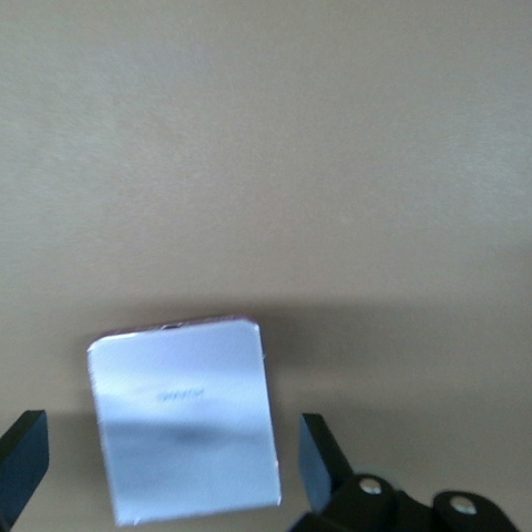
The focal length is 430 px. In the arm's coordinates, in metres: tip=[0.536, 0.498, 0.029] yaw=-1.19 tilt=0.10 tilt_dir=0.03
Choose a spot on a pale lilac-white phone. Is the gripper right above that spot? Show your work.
Pale lilac-white phone: pixel (184, 419)
Spot straight below the gripper: (178, 409)
Gap right in the image ≈ 0.003 m
Gap up in the image ≈ -0.004 m
Image right, in the arm's axes = (cos(yaw), sin(yaw)) = (cos(-1.19), sin(-1.19)) = (0.372, -0.928)
Image up, in the arm's axes = (-sin(yaw), cos(yaw)) = (0.928, 0.372)
Move = gap right × image right + gap up × image up = 0.003 × (0.372, -0.928) + (-0.004) × (0.928, 0.372) = (-0.003, -0.004) m
Goal = tip + move = (0.536, 0.498) + (-0.003, -0.004) = (0.533, 0.494) m
Length of the move = √((-0.003)² + (-0.004)²) = 0.005 m
Lined up (within 0.02 m)? 0.005 < 0.02, so yes
